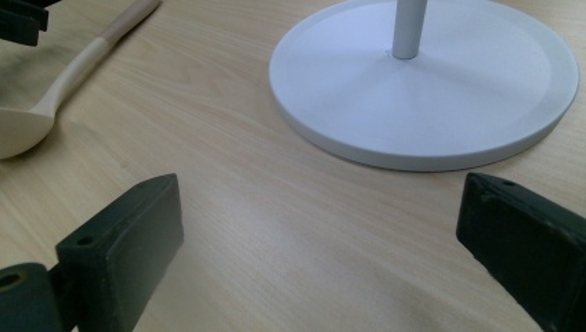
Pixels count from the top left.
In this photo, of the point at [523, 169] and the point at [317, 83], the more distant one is the point at [317, 83].
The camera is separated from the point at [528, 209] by 7.1 cm.
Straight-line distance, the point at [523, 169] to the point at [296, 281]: 13.4 cm.
